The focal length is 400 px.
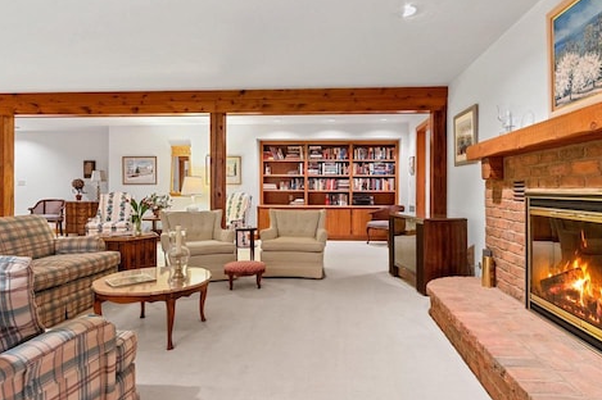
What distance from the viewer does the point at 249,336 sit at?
3.03 metres

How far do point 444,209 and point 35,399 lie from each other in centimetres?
461

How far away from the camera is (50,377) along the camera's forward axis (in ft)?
4.68

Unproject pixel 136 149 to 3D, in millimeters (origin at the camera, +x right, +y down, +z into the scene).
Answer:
(-3399, -1061, 8435)

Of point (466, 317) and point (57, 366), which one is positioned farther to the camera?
point (466, 317)

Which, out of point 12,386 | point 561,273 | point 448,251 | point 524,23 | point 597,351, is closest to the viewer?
point 12,386

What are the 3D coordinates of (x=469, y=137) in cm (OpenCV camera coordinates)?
(176, -65, 414)

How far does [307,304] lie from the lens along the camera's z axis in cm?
384

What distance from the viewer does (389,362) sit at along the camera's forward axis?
8.39ft

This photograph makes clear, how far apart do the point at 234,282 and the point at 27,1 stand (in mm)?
3236

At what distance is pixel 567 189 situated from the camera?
2244 millimetres

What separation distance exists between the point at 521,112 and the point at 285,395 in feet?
8.36

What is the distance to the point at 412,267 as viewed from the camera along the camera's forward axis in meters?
4.39

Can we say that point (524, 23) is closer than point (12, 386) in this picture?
No

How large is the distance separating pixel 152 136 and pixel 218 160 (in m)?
3.57

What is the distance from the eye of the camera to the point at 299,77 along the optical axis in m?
4.63

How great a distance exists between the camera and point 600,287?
2.06 meters

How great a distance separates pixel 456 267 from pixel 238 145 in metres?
5.40

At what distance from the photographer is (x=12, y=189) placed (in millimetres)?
5652

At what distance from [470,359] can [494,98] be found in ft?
7.38

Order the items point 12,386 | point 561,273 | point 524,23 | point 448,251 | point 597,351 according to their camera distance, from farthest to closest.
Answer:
point 448,251 > point 524,23 > point 561,273 > point 597,351 > point 12,386

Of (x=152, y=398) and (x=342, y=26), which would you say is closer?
(x=152, y=398)

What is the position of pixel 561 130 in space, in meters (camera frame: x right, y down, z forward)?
(1.30, -0.35, 1.95)
